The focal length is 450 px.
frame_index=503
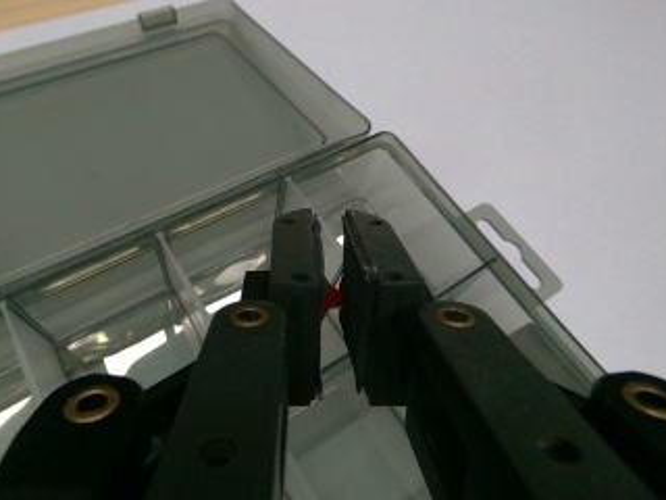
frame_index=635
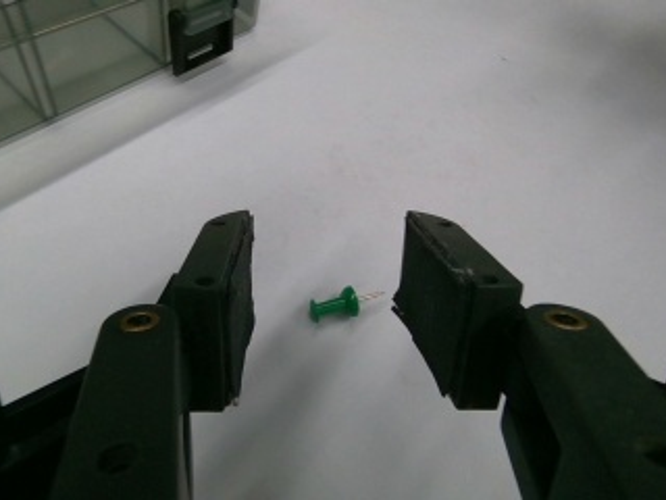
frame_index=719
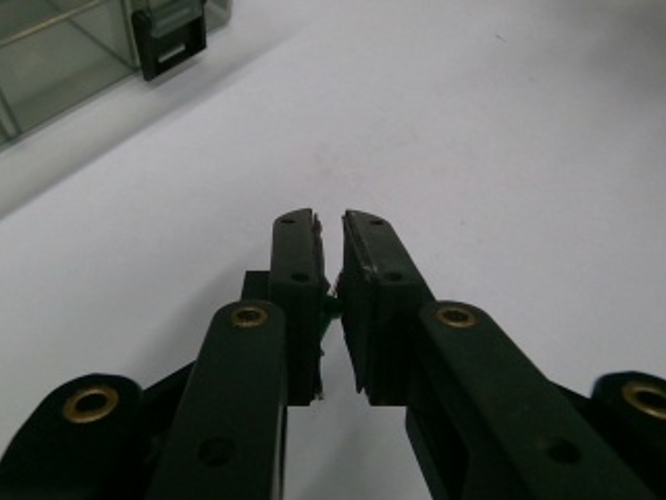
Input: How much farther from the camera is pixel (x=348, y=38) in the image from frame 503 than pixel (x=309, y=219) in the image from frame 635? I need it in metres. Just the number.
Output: 0.114
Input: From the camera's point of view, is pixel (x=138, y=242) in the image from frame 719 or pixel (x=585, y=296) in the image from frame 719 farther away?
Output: pixel (x=585, y=296) in the image from frame 719
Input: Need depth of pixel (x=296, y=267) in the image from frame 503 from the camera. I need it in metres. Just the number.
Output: 0.084
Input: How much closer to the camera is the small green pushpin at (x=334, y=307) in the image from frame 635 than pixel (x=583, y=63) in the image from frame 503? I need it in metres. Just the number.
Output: 0.167
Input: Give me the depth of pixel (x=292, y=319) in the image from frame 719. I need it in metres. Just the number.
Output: 0.080
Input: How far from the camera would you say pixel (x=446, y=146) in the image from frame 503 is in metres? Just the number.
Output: 0.237
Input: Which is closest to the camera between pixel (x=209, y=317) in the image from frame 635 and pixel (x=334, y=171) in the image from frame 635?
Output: pixel (x=209, y=317) in the image from frame 635
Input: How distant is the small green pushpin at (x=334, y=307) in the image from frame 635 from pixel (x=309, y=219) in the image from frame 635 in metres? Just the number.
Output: 0.034
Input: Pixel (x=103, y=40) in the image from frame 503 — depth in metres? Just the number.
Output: 0.219
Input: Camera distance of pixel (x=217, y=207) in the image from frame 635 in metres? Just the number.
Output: 0.141
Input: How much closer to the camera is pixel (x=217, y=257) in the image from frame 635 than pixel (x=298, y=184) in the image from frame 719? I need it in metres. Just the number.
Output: 0.068
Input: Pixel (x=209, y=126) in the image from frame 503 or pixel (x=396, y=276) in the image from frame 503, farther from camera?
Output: pixel (x=209, y=126) in the image from frame 503
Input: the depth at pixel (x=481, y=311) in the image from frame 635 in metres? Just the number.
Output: 0.077
